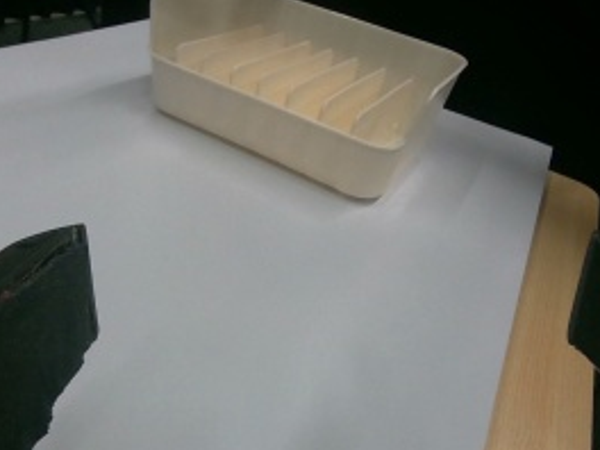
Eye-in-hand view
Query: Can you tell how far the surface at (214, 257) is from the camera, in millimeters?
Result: approx. 281 mm
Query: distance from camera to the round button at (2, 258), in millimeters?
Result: not in frame
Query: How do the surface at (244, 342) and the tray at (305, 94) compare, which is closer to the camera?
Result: the surface at (244, 342)
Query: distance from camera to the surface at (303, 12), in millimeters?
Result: approx. 443 mm
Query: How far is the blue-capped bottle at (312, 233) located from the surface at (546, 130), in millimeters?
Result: not visible
